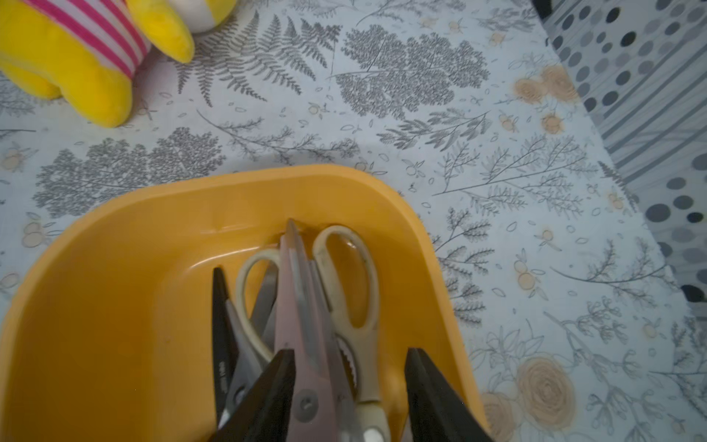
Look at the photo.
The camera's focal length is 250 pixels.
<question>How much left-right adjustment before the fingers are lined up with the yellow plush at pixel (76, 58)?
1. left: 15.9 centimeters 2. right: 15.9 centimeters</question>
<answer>1.</answer>
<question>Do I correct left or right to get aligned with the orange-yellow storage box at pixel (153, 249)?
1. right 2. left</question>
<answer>2.</answer>
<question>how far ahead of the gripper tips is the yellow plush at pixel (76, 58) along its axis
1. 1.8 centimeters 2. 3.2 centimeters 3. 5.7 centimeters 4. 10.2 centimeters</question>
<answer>4.</answer>
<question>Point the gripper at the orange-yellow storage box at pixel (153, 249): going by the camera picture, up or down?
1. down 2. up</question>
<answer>2.</answer>
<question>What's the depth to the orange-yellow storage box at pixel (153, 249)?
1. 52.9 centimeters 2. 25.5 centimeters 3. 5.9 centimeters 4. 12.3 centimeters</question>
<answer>4.</answer>
